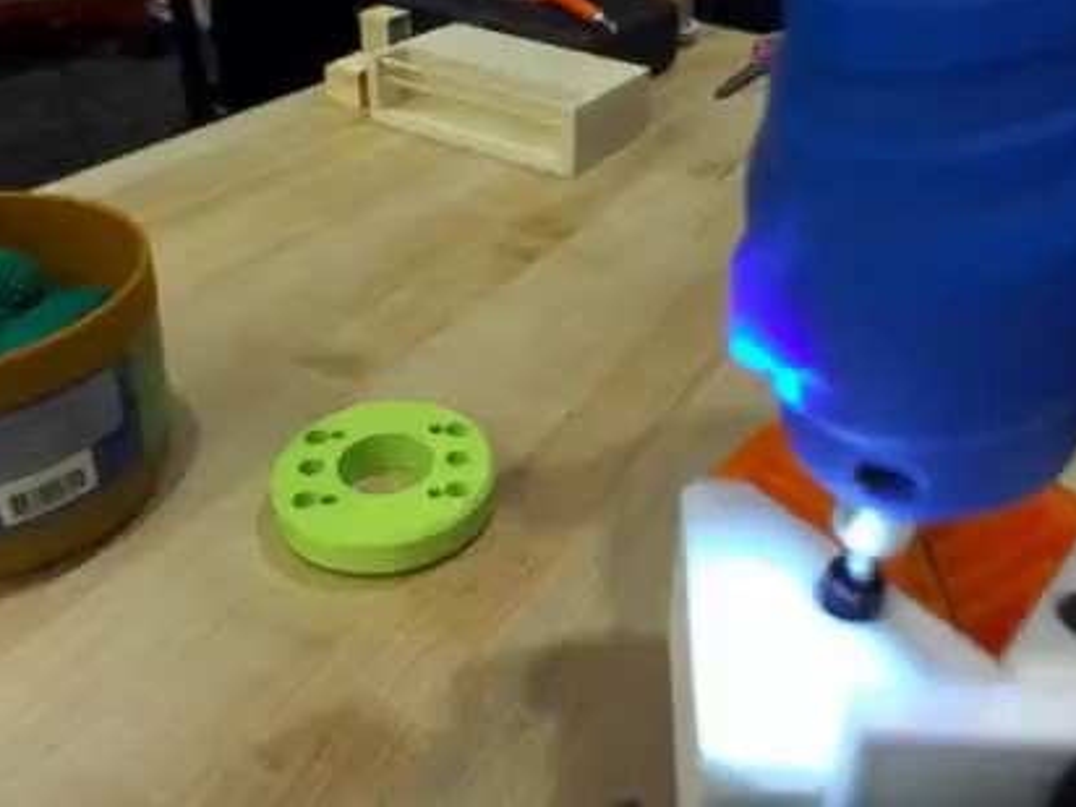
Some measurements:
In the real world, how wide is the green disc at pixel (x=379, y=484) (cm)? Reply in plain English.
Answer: roughly 8.3 cm
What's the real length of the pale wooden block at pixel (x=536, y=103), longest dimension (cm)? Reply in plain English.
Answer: 21.6 cm.
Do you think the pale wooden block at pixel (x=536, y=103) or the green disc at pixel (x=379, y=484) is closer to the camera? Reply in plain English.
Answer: The green disc is closer.
